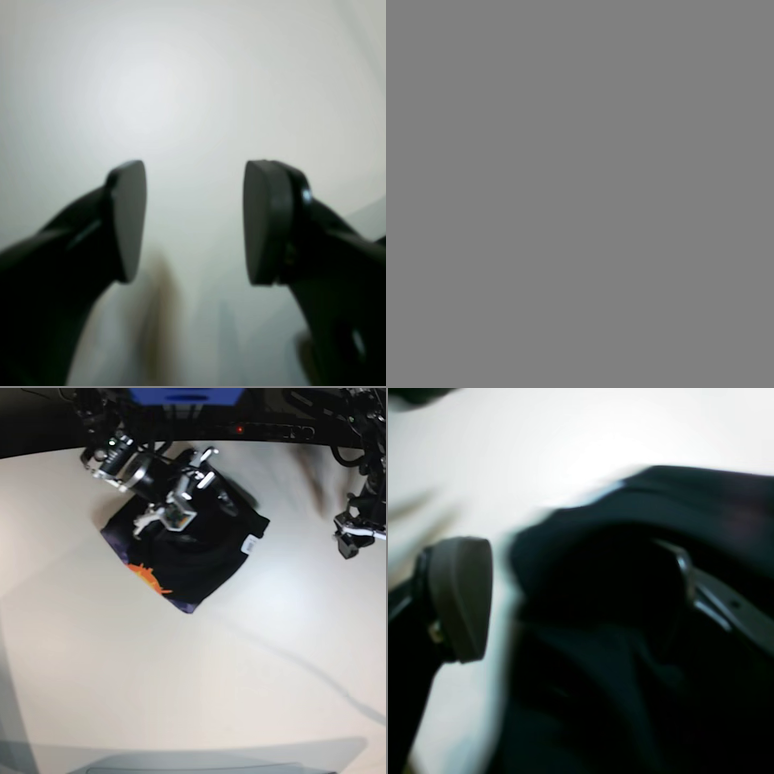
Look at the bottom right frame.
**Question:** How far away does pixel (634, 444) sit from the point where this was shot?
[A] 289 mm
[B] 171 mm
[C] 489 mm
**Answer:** A

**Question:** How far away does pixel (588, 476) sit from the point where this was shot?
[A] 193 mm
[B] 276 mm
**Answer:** B

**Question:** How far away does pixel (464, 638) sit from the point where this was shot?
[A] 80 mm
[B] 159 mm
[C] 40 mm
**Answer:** A

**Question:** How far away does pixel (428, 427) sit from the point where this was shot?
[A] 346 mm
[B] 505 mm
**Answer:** A

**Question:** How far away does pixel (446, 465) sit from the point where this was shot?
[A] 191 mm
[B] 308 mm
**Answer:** B

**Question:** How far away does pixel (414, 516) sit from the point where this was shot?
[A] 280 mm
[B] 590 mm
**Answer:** A

